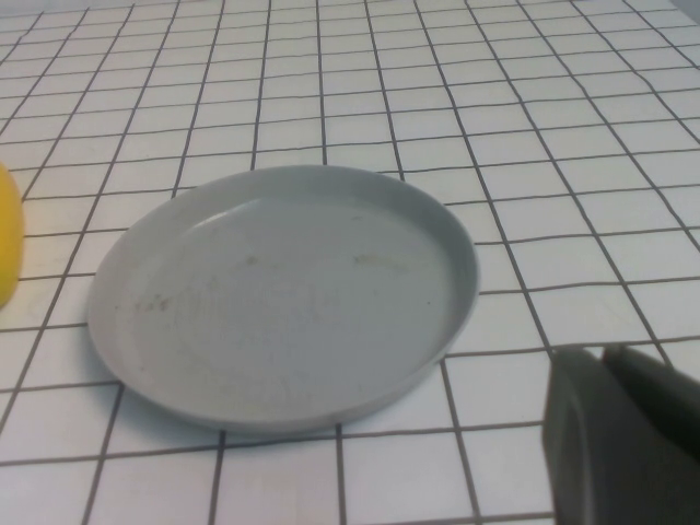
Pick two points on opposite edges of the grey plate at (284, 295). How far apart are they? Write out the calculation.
Physical span ~ 18.5 cm
Edges: (86, 317), (477, 283)
Span in pixels = sqrt((477 - 86)**2 + (317 - 283)**2) = 392 px
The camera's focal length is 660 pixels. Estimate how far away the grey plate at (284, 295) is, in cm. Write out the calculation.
Depth = focal length * physical span / span in pixels = 660 * 18.5 / 392 = 31.1 cm
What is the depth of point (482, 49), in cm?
56.5
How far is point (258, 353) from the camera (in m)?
0.30
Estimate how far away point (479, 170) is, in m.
0.42
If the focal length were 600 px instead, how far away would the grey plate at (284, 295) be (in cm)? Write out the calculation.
Depth = focal length * physical span / span in pixels = 600 * 18.5 / 392 = 28.3 cm
